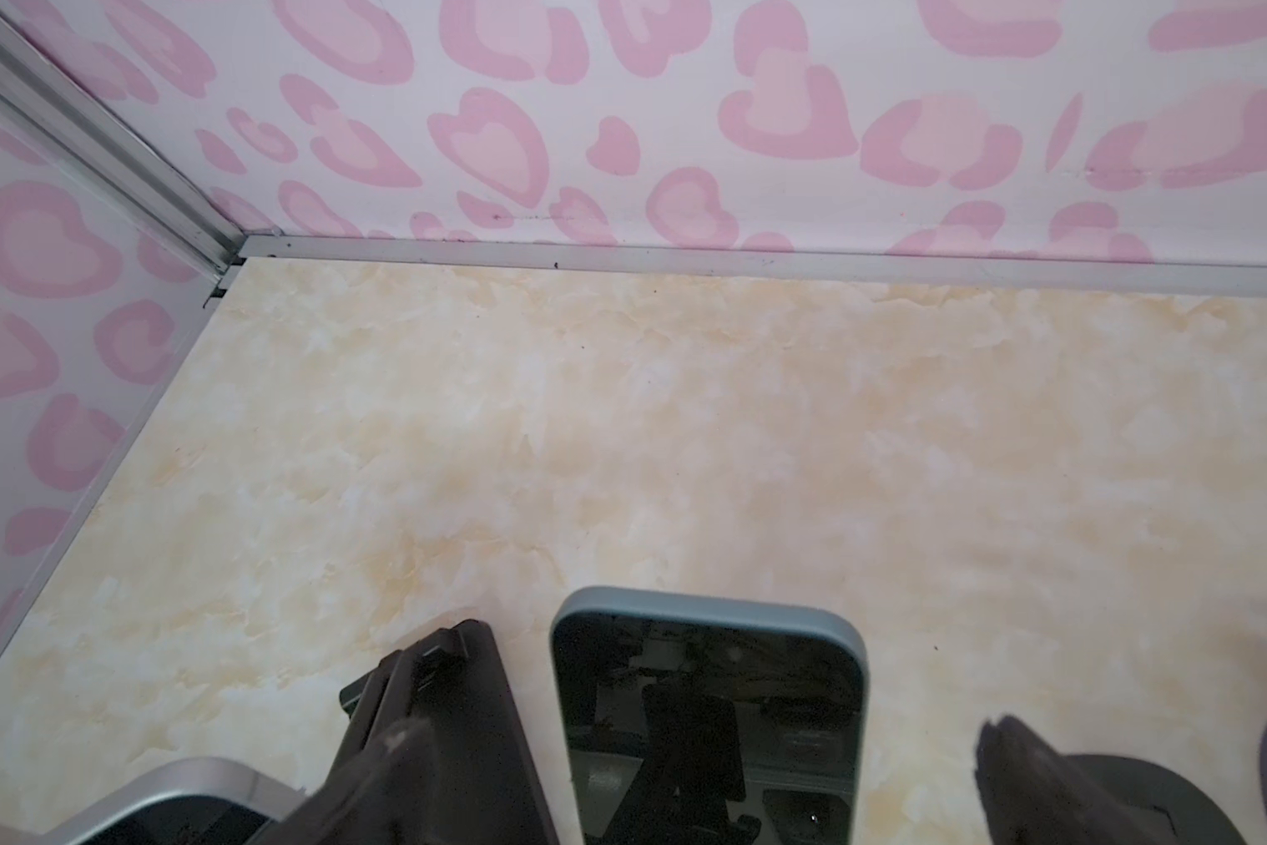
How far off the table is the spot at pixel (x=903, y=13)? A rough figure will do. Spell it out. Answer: eleven centimetres
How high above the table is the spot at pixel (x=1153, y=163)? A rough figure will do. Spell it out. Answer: four centimetres
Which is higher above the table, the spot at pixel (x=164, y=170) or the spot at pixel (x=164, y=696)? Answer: the spot at pixel (x=164, y=170)
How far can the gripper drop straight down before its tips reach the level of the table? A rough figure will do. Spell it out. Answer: sixteen centimetres
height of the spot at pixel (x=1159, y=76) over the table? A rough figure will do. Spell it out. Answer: eight centimetres
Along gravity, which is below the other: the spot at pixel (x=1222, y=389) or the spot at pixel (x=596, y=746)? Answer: the spot at pixel (x=1222, y=389)
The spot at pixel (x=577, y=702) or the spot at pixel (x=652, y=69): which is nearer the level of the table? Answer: the spot at pixel (x=652, y=69)
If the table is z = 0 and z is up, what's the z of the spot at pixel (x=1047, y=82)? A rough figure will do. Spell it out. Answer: eight centimetres
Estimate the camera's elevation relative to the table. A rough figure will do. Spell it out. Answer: twenty-six centimetres
